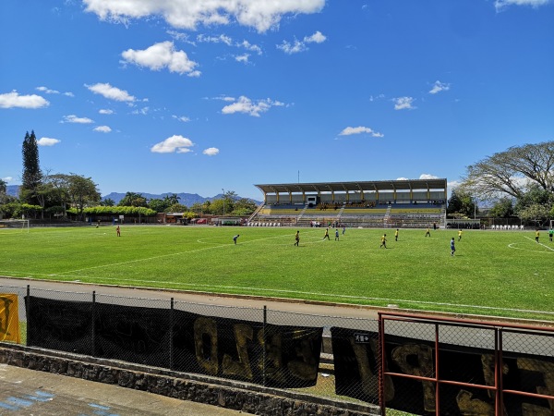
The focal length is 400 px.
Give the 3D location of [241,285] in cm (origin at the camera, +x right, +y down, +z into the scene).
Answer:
(-170, 369, 1927)

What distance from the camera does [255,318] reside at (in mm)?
12617

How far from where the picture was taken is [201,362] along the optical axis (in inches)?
337

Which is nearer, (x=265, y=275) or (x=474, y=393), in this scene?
(x=474, y=393)

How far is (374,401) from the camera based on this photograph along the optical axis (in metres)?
7.10

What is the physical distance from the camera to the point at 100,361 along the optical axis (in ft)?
30.9

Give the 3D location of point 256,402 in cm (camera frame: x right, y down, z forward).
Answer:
(-41, 379, 786)

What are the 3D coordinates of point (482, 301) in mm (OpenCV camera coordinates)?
(7793, 3555, 15273)

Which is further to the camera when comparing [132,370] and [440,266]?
[440,266]

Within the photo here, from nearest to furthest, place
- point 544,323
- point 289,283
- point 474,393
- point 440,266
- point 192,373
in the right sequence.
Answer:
point 474,393
point 192,373
point 544,323
point 289,283
point 440,266

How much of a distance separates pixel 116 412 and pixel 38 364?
351cm

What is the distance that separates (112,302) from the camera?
593 inches

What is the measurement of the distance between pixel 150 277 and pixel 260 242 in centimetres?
2257

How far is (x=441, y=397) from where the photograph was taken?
6535 mm

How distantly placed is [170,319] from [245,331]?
5.89ft

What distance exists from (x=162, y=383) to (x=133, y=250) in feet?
97.0

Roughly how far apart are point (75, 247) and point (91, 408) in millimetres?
34710

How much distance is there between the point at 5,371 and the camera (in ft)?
32.5

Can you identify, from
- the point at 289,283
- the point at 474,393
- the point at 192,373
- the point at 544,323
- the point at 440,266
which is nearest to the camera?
the point at 474,393

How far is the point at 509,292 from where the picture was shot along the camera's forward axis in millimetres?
16781

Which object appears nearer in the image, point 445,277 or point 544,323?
point 544,323

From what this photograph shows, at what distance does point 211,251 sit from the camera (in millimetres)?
34656

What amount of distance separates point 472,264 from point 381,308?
1392 centimetres
